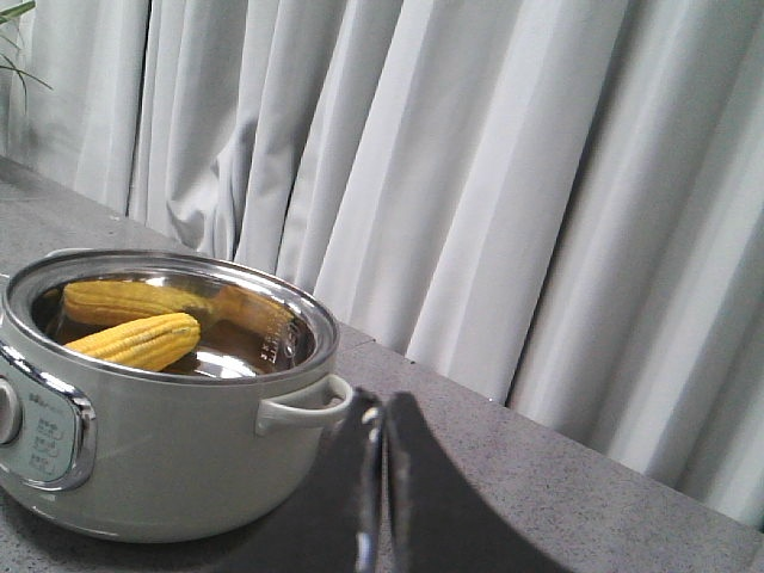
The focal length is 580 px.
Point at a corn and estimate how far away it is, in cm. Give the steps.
Location: (102, 303)
Edge pixels: (63, 303), (209, 303)
Apparent size = 209 − 63 = 146 px
Real size ≈ 12.4 cm
Depth = focal length × real size ÷ apparent size = 580 × 12.4 ÷ 146 = 49.3 cm
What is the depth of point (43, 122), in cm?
120.4
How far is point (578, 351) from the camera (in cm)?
69.0
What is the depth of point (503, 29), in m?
0.706
